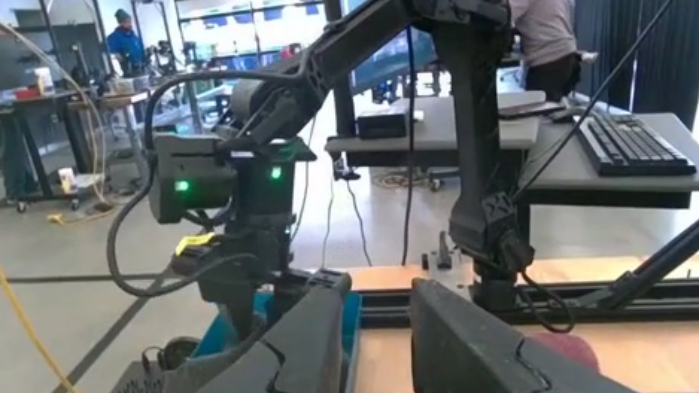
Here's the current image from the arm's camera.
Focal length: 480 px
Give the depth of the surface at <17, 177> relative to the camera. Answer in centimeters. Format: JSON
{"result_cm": 417}
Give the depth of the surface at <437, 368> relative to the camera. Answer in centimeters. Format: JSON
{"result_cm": 9}
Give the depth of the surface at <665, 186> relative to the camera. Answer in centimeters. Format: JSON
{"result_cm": 89}
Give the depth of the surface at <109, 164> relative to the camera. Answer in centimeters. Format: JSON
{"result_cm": 474}
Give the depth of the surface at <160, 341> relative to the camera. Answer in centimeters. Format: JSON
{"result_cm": 212}
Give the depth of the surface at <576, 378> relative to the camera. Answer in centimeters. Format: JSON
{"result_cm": 6}
